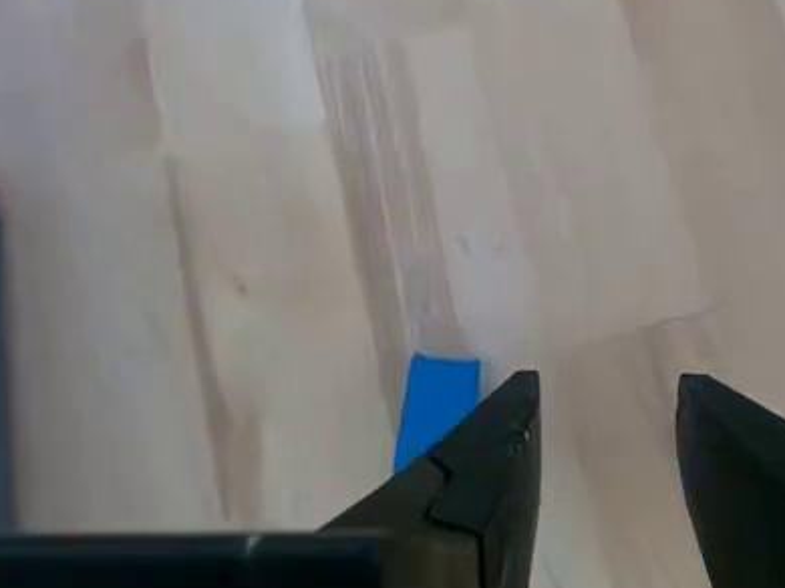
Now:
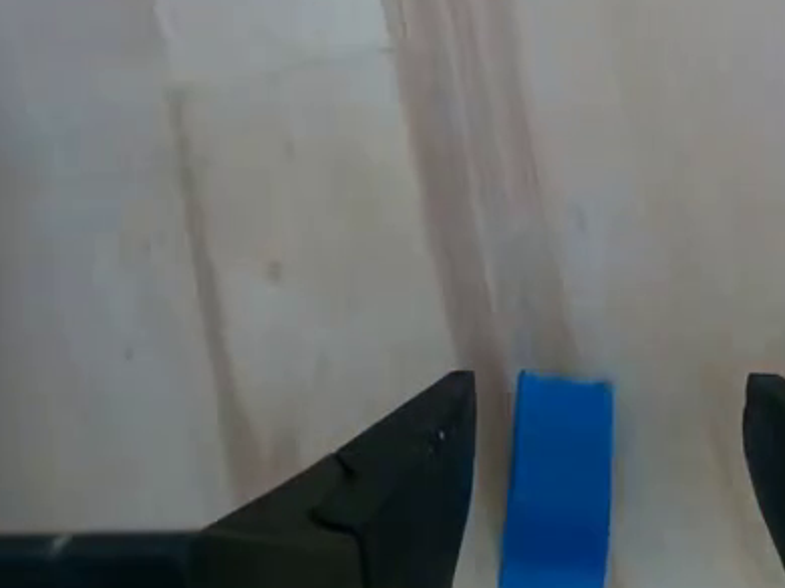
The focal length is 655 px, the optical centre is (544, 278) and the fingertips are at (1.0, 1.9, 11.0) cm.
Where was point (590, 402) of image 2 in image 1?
[465, 374]
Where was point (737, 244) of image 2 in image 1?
[584, 258]
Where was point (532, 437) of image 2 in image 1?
[418, 402]
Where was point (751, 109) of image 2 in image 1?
[595, 162]
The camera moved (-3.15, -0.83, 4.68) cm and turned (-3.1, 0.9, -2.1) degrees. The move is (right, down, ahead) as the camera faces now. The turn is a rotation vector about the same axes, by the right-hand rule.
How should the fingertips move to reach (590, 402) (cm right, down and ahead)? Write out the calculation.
Same point in image 1: (465, 374)
Lens distortion: small
Without the rotation = (465, 374) rotated by (3.1, -0.9, 2.1) degrees = (452, 335)
Disparity in x = 452 − 590 = -138 px
Pixels from centre = 452 − 544 = -92 px
Depth = (focal length × move right − pixels from centre × move ahead) / disparity = (655 × (-3.15) − (-92) × 4.68) / (-138) = (-2063.25 − (-430.56)) / (-138) = -1632.69 / (-138) = 11.8 cm
Right of the camera = (x − centre x) × depth / focal length = (590 − 544) × 11.8 / 655 = 0.8 cm
Down from the camera = (y − centre y) × depth / focal length = (402 − 278) × 11.8 / 655 = 2.2 cm
Offset = (right, down, depth) − fingertips = (0.8, 2.2, 11.8) − (1.0, 1.9, 11.0) = (-0.2, 0.3, 0.8) cm
Would the fingertips close on that exact spot? maybe
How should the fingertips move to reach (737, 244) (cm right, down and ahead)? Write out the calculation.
Same point in image 1: (584, 258)
Lens distortion: small
Without the rotation = (584, 258) rotated by (3.1, -0.9, 2.1) degrees = (575, 224)
Disparity in x = 575 − 737 = -162 px
Pixels from centre = 575 − 544 = 31 px
Depth = (focal length × move right − pixels from centre × move ahead) / disparity = (655 × (-3.15) − 31 × 4.68) / (-162) = (-2063.25 − 145.08) / (-162) = -2208.33 / (-162) = 13.6 cm
Right of the camera = (x − centre x) × depth / focal length = (737 − 544) × 13.6 / 655 = 4.0 cm
Down from the camera = (y − centre y) × depth / focal length = (244 − 278) × 13.6 / 655 = -0.7 cm
Offset = (right, down, depth) − fingertips = (4.0, -0.7, 13.6) − (1.0, 1.9, 11.0) = (3.0, -2.6, 2.6) cm
Would the fingertips close on that exact spot? no
